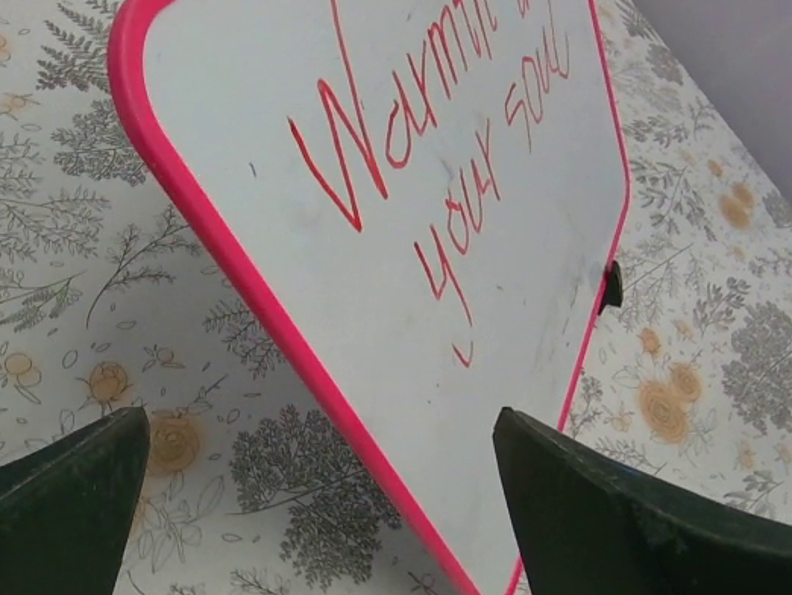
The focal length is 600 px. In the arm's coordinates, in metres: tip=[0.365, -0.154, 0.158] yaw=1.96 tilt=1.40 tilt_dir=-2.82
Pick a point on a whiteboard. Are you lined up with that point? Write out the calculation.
Whiteboard: at (462, 330)
Where the gripper would land if lowered vertically: (206, 532)
Gap right in the image ≈ 0.075 m
Gap up in the image ≈ 0.067 m
Image right, in the arm's axes = (cos(yaw), sin(yaw)) = (cos(1.96), sin(1.96)) = (-0.379, 0.925)
Image up, in the arm's axes = (-sin(yaw), cos(yaw)) = (-0.925, -0.379)
Move = gap right × image right + gap up × image up = 0.075 × (-0.379, 0.925) + 0.067 × (-0.925, -0.379) = (-0.090, 0.044) m
Goal = tip + move = (0.365, -0.154) + (-0.090, 0.044) = (0.275, -0.110) m
Distance to move = √((-0.090)² + 0.044²) = 0.100 m
Lined up (within 0.02 m)? 0.100 ≥ 0.02, so no
